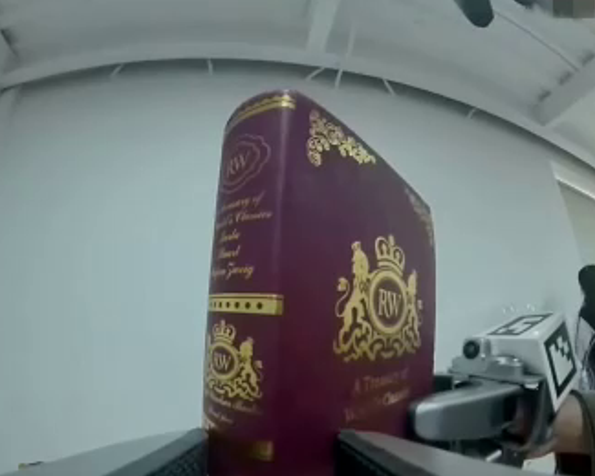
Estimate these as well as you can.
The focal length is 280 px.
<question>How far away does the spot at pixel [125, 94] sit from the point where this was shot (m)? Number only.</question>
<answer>1.52</answer>
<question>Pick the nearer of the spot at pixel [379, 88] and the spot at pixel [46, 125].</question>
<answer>spot at pixel [46, 125]</answer>
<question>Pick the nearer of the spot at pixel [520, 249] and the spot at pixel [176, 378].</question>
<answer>spot at pixel [176, 378]</answer>
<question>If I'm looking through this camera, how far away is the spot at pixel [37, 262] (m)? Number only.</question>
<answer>1.04</answer>
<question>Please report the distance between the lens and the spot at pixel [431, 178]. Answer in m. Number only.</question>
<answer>1.76</answer>
